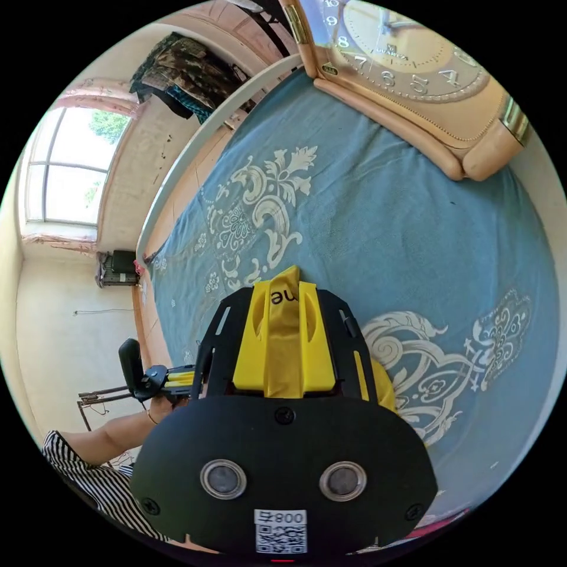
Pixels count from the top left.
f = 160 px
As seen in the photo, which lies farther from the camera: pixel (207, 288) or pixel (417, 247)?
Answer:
pixel (207, 288)
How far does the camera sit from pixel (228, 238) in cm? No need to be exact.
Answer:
32cm
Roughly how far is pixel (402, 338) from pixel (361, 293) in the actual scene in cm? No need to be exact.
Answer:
8cm
